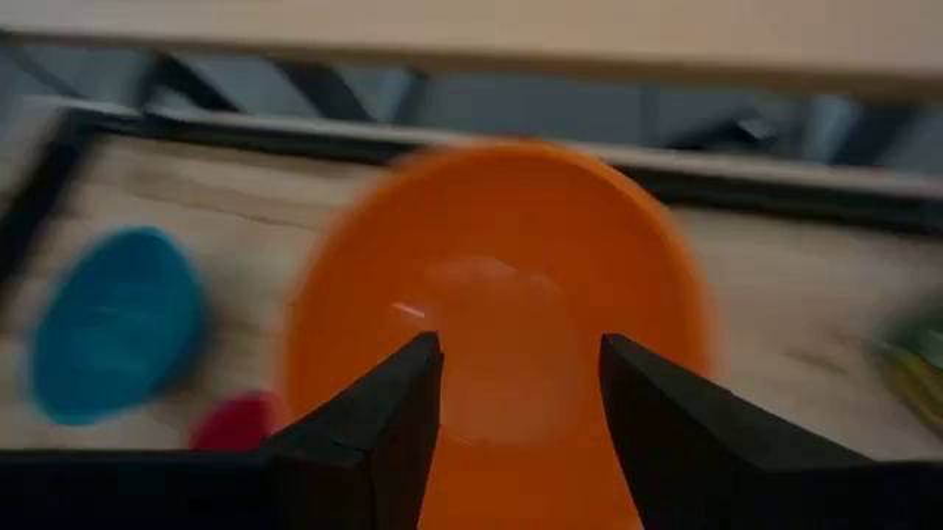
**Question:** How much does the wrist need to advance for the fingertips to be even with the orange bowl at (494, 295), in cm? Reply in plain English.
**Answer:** The forward distance from the fingertips along the tool axis to the orange bowl at (494, 295) is 19.3 cm.

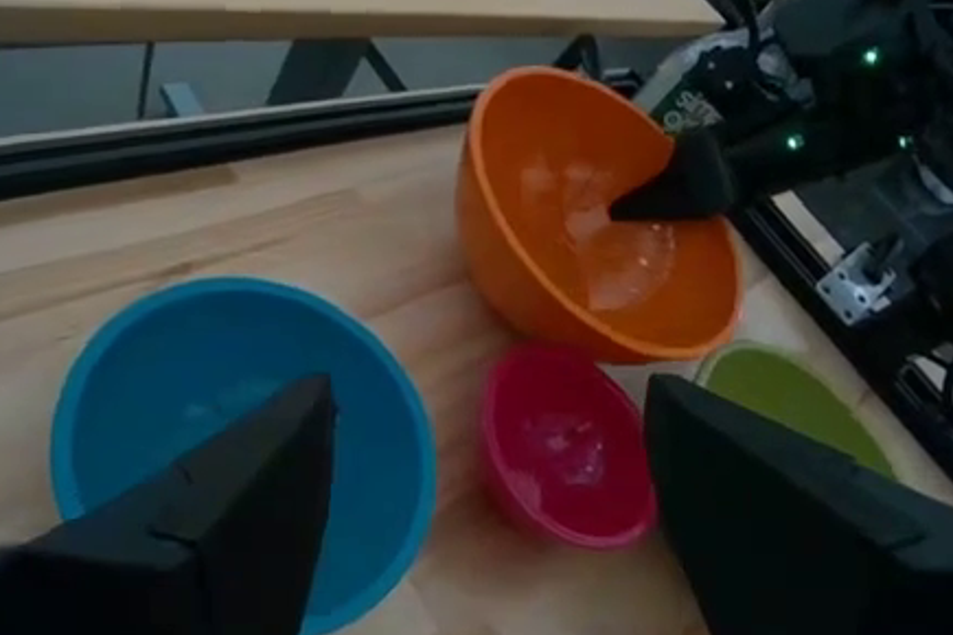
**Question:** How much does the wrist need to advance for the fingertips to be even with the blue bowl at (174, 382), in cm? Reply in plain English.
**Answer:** The forward distance from the fingertips along the tool axis to the blue bowl at (174, 382) is 18.5 cm.

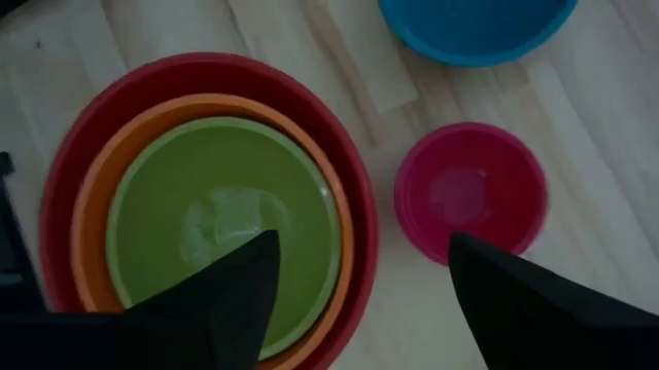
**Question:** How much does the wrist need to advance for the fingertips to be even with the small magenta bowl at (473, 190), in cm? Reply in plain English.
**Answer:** The forward distance from the fingertips along the tool axis to the small magenta bowl at (473, 190) is 18.9 cm.

